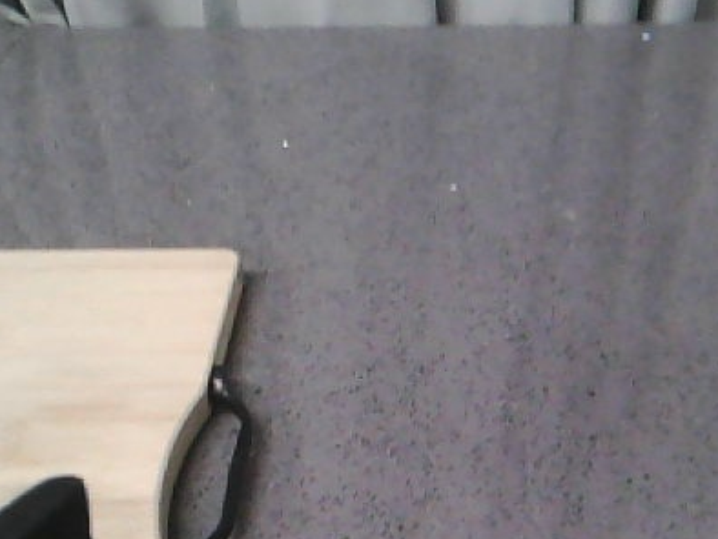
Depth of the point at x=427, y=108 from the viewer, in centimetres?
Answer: approximately 60.6 cm
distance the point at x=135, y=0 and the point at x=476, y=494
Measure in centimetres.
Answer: approximately 54.0 cm
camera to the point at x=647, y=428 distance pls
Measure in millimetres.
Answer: approximately 366 mm
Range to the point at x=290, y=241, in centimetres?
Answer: approximately 48.8 cm
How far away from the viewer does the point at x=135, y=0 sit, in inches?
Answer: approximately 29.0 in
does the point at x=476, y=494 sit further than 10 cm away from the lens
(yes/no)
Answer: yes
